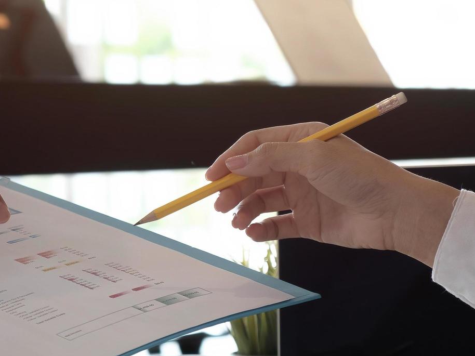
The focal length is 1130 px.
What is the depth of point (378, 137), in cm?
113.4
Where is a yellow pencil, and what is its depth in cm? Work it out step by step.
Pixel: (237, 179)
Edge pixels: (135, 224), (405, 95)
Size in the image = √((405 - 135)² + (224 - 95)²) = 299 px
Physical size ≈ 20.5 cm
Distance from the camera = focal length · physical size / size in the image = 1130 · 20.5 / 299 = 77.5 cm
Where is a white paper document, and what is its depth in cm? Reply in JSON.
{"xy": [21, 280], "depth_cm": 70.0}
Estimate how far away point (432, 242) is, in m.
0.792
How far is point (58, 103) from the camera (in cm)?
98.0
